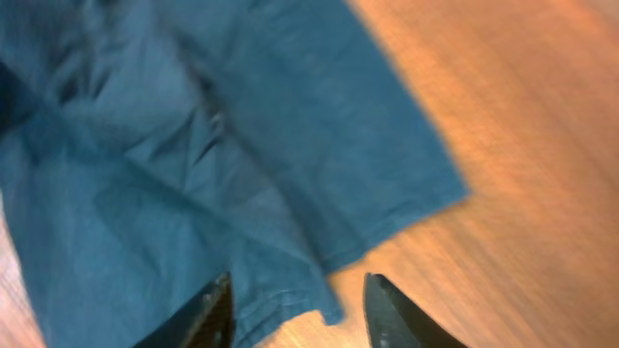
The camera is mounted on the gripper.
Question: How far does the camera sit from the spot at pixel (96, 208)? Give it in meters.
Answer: 0.232

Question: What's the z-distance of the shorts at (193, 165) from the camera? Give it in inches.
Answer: 9.3

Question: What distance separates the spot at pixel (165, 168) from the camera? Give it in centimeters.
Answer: 23.6

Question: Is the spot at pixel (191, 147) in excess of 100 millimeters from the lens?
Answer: yes

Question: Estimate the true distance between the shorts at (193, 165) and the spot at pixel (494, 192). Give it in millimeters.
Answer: 238

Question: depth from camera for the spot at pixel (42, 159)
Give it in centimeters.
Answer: 23.6

